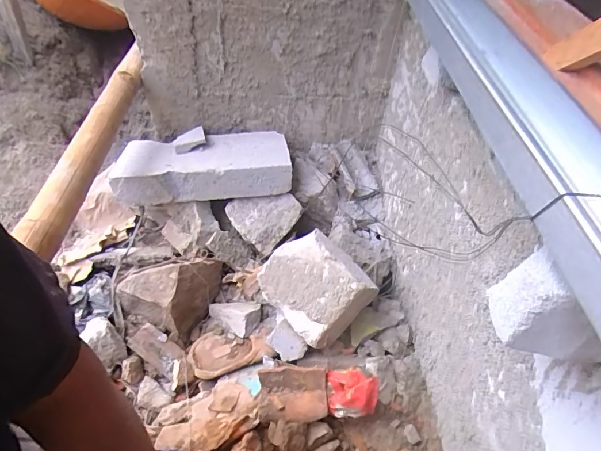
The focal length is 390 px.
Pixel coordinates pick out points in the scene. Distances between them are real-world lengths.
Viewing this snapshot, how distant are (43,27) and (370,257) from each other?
92.1 centimetres

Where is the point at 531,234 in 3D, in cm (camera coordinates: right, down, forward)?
(24.1, 0.9, 40.7)

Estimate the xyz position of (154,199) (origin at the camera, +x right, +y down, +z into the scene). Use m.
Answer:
(-0.307, -0.055, 0.823)

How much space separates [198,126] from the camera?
0.920 meters

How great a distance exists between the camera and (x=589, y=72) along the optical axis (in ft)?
1.166

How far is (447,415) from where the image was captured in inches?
22.96

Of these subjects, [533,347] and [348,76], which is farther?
[348,76]

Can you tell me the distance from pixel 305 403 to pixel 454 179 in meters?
0.424

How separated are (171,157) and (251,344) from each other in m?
0.426

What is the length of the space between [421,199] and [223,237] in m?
0.417

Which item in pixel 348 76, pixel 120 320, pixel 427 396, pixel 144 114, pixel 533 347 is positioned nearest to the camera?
pixel 533 347

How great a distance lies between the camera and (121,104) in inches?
29.56

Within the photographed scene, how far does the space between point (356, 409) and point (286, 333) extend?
7.04 inches

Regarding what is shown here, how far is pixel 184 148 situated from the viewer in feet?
2.780

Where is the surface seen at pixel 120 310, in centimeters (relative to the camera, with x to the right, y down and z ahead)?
(-35.1, 16.7, 76.0)

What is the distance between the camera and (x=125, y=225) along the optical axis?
91.4 centimetres

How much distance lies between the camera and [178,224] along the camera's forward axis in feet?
2.846

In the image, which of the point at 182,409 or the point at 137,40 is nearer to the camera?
the point at 182,409

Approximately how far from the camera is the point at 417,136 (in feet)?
2.390

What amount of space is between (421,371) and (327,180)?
43.4 centimetres

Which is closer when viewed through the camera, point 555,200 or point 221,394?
point 555,200

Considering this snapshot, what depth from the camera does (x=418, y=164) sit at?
2.363 ft

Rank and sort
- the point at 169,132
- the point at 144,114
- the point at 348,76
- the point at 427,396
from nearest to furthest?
the point at 427,396
the point at 348,76
the point at 169,132
the point at 144,114
